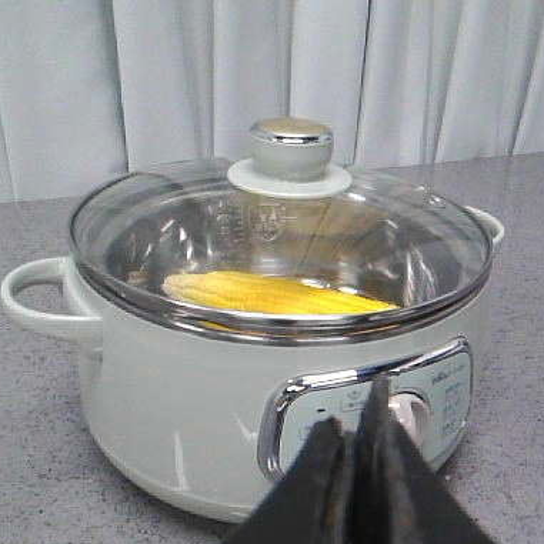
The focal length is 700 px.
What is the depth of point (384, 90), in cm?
88.7
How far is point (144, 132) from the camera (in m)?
0.77
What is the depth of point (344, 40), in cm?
82.5
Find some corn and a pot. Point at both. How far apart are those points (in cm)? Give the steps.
Corn: at (240, 291), depth ≈ 42.3 cm
Pot: at (204, 393), depth ≈ 32.8 cm
Gap across the image ≈ 5.0 cm
Depth gap = 42.3 − 32.8 = 9.5 cm
Straight-line distance = √(gap across the image² + depth gap²) = √(5.0² + 9.5²) = 10.7 cm
